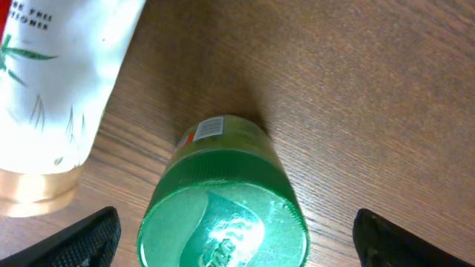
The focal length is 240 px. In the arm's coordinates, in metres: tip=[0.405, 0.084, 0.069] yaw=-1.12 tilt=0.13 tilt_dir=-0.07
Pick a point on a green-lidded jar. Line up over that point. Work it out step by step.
Green-lidded jar: pixel (222, 222)
Spot straight below the gripper: (234, 220)
Gap right in the image ≈ -0.005 m
Gap up in the image ≈ 0.007 m
Image right, in the arm's axes = (cos(yaw), sin(yaw)) = (cos(-1.12), sin(-1.12)) = (0.436, -0.900)
Image up, in the arm's axes = (-sin(yaw), cos(yaw)) = (0.900, 0.436)
Move = gap right × image right + gap up × image up = -0.005 × (0.436, -0.900) + 0.007 × (0.900, 0.436) = (0.004, 0.008) m
New position = tip + move = (0.405, 0.084) + (0.004, 0.008) = (0.409, 0.092) m
Length of the move = √(0.004² + 0.008²) = 0.009 m
Lined up already (within 0.02 m)? 0.009 < 0.02, so yes
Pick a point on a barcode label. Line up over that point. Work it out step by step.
Barcode label: pixel (210, 127)
Spot straight below the gripper: (234, 220)
Gap right in the image ≈ -0.011 m
Gap up in the image ≈ 0.024 m
Image right, in the arm's axes = (cos(yaw), sin(yaw)) = (cos(-1.12), sin(-1.12)) = (0.436, -0.900)
Image up, in the arm's axes = (-sin(yaw), cos(yaw)) = (0.900, 0.436)
Move = gap right × image right + gap up × image up = -0.011 × (0.436, -0.900) + 0.024 × (0.900, 0.436) = (0.017, 0.020) m
New position = tip + move = (0.405, 0.084) + (0.017, 0.020) = (0.422, 0.104) m
Length of the move = √(0.017² + 0.020²) = 0.026 m
Lined up already (within 0.02 m)? 0.026 ≥ 0.02, so no
